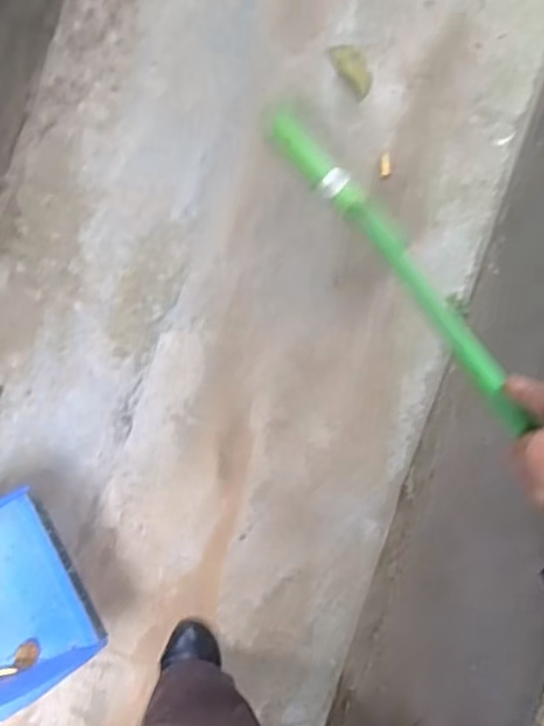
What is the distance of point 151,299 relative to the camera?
3.354 ft

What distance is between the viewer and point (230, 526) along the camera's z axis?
100.3 centimetres

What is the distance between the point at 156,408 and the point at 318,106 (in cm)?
50.1

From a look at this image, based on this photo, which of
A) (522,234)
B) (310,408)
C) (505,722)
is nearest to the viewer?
(505,722)

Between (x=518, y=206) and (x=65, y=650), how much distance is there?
33.07 inches

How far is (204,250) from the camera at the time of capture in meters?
1.037

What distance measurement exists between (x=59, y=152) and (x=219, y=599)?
0.658 meters

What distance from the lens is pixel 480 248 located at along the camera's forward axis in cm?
105.5

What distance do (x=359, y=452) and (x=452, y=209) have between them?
386 millimetres

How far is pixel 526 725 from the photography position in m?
0.537

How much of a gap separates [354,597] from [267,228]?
0.554 metres

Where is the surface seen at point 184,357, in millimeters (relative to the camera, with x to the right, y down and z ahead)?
(-126, -6, 1023)

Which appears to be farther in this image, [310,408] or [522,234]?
[310,408]

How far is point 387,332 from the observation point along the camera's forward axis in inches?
40.46

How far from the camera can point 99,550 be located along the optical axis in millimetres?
985

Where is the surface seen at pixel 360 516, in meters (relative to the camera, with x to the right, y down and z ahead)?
(0.130, 0.226, 1.007)

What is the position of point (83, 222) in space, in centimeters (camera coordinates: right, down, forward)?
(-25.9, -19.0, 99.4)

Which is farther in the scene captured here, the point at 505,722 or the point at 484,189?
the point at 484,189

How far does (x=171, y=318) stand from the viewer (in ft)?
3.365

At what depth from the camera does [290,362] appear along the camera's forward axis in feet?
3.380

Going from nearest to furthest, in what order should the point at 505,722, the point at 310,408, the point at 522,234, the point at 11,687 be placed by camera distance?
the point at 505,722
the point at 11,687
the point at 522,234
the point at 310,408

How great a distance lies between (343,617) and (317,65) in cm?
81.2

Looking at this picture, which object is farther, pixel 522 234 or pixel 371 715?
pixel 522 234
